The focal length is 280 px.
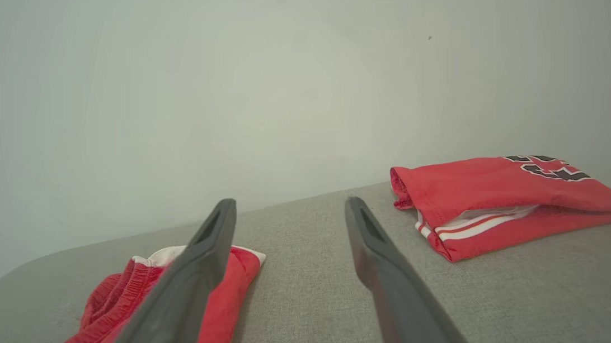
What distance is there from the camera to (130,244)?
45.1cm

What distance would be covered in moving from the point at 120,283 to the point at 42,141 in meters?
0.59

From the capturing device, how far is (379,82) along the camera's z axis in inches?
22.83

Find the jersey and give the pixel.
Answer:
(501,195)

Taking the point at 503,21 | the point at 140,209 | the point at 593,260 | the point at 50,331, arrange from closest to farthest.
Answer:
the point at 593,260, the point at 50,331, the point at 503,21, the point at 140,209

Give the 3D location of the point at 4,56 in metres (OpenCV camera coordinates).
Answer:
(-0.650, -0.251, 0.576)

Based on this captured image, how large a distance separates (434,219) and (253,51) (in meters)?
0.47

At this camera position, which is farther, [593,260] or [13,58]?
[13,58]

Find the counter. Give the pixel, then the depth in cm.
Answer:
[529, 312], 19.6 cm

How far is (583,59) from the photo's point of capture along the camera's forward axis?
0.55 meters

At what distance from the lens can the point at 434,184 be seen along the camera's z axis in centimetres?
33.9

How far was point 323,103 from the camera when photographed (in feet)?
1.95

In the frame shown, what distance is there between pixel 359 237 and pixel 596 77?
2.511 feet

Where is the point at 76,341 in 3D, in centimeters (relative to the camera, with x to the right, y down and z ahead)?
(-19.7, 14.6, 21.4)

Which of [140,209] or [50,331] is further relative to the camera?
[140,209]

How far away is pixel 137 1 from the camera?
1.804 ft

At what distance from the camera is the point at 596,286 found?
0.20 metres

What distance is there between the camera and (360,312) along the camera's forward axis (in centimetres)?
22.7

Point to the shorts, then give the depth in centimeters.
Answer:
[110,317], 23.5 centimeters

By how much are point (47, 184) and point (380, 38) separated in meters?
0.84
